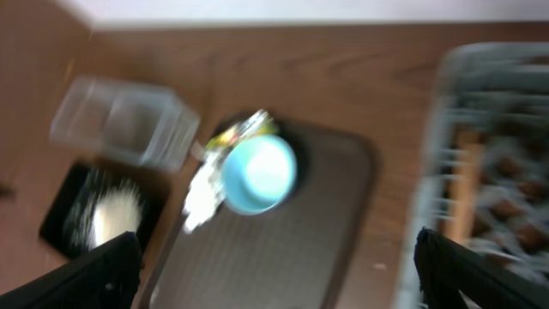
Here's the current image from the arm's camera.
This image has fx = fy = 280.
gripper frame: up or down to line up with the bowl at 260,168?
down
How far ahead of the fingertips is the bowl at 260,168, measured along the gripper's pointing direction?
34.5 centimeters
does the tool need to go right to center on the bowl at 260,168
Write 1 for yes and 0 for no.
0
